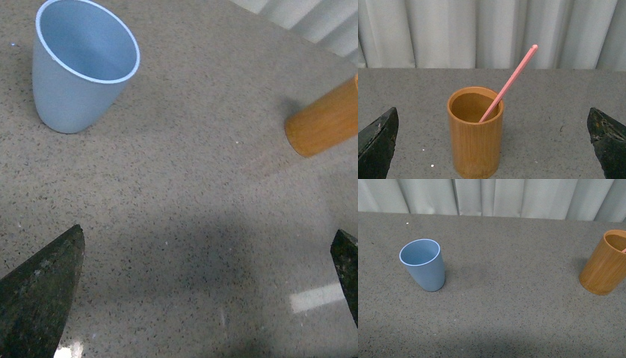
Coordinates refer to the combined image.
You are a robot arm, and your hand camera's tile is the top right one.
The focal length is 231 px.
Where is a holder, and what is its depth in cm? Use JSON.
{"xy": [475, 140], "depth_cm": 31.6}
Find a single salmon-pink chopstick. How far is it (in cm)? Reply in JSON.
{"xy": [510, 83], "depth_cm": 31.8}
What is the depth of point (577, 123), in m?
0.47
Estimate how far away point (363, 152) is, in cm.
7.2
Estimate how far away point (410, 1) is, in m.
0.58
